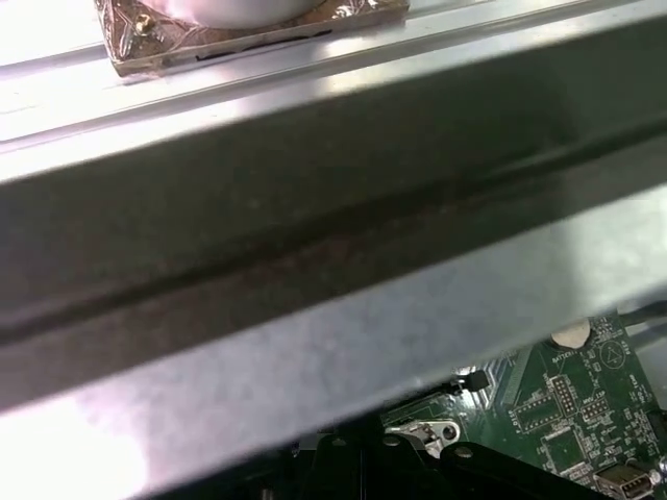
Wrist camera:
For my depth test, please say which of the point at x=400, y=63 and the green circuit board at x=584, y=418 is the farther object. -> point at x=400, y=63
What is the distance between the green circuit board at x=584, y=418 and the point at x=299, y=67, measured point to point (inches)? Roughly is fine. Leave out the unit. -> 9
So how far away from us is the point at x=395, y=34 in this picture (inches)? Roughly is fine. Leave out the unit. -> 9
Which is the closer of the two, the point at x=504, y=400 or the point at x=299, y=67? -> point at x=504, y=400
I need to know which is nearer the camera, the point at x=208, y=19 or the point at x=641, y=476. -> point at x=641, y=476
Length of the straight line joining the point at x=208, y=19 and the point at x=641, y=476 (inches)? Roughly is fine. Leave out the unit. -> 11
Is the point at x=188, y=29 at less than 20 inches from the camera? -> Yes
